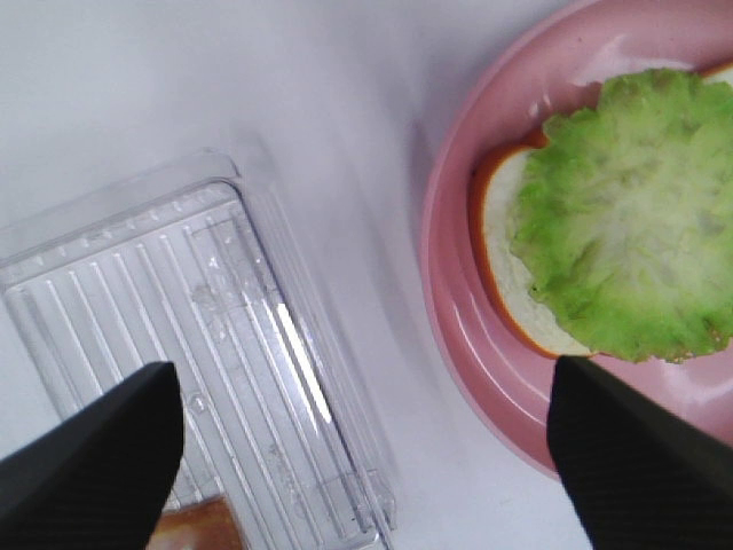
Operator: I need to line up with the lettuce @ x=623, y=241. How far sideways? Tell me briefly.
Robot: Maybe 10.6 cm to the right.
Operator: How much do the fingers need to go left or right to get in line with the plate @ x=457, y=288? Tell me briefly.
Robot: It comes to 4.2 cm to the right.
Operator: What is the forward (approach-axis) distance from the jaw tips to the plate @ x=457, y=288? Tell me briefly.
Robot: Roughly 12.0 cm.
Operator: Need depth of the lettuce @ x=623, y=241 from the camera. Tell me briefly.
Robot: 22.9 cm.
